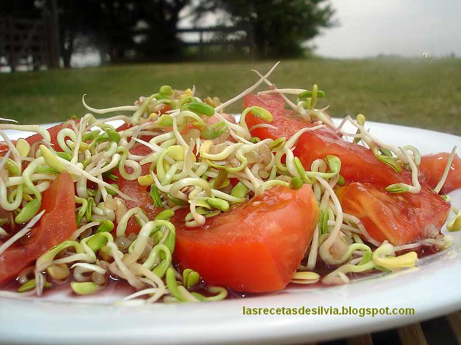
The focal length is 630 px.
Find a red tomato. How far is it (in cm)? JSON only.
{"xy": [251, 241], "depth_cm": 20.5}
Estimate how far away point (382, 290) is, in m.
0.182
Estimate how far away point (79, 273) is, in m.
0.220
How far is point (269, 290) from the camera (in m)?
0.205
